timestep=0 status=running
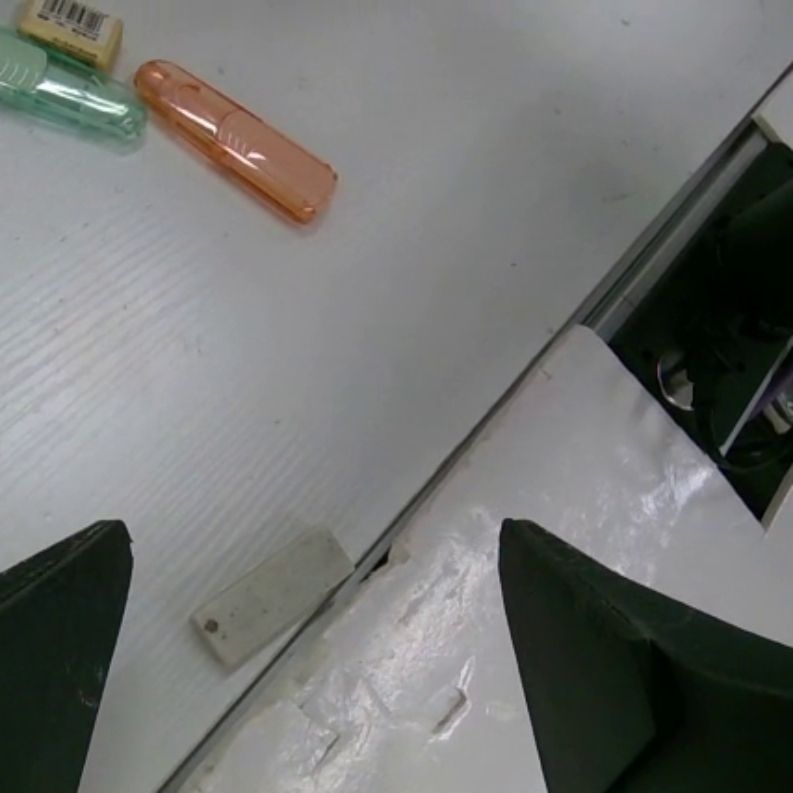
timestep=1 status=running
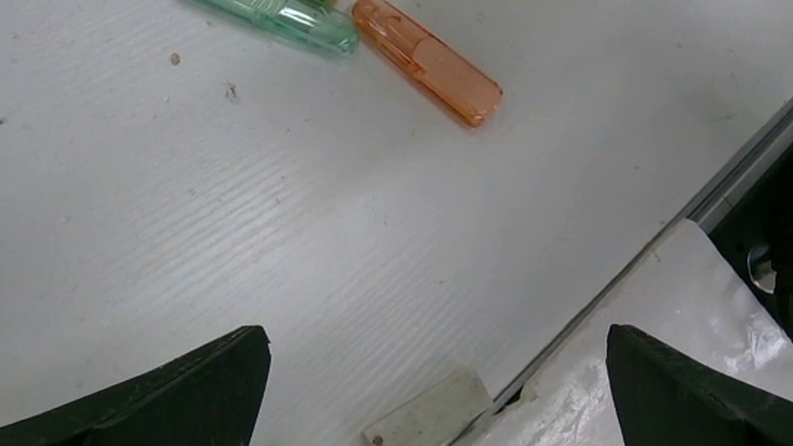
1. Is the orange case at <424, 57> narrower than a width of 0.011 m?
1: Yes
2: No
2
